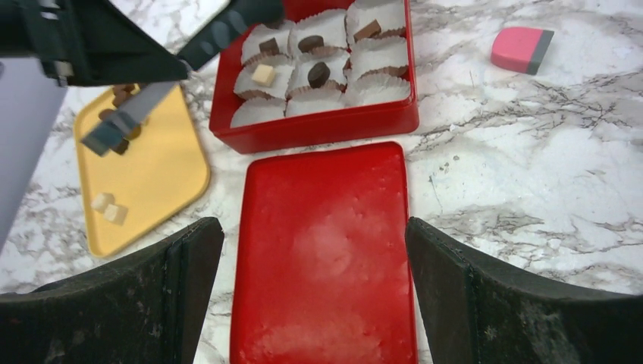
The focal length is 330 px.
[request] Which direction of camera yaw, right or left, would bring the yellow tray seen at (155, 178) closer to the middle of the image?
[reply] Left
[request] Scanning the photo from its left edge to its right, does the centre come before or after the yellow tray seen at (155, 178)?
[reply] After
